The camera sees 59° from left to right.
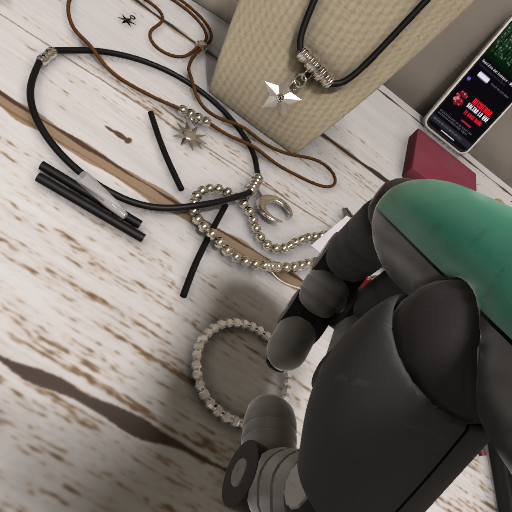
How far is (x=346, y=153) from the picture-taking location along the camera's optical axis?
446 mm

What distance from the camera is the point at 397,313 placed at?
3.93 inches

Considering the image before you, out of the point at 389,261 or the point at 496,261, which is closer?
the point at 496,261

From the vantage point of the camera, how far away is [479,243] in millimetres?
97

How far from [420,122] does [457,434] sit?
564mm

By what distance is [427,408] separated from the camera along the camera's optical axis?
0.293ft

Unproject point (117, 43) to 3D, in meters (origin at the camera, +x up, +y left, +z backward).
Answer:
(0.167, 0.109, -0.357)

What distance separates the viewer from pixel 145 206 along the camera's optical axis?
278 mm

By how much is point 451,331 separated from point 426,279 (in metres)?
0.022

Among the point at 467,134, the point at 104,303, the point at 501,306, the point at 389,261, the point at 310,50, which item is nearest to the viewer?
the point at 501,306

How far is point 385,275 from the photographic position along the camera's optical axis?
186mm

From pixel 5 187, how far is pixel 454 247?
23.0 cm

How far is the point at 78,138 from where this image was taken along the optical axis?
0.286 m

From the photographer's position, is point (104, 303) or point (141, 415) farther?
point (104, 303)

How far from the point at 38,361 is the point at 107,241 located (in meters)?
0.077

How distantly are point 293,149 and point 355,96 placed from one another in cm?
6.6

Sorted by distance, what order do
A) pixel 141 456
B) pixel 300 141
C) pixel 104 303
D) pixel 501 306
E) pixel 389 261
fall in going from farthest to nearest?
pixel 300 141
pixel 104 303
pixel 141 456
pixel 389 261
pixel 501 306

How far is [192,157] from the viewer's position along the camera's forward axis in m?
0.330

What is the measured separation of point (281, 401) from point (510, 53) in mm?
543

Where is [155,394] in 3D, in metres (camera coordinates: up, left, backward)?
(-0.068, 0.050, -0.224)

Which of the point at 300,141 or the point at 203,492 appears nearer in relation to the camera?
the point at 203,492

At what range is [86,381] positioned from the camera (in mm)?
211

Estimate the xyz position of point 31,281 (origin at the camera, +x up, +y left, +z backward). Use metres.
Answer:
(-0.013, 0.110, -0.223)
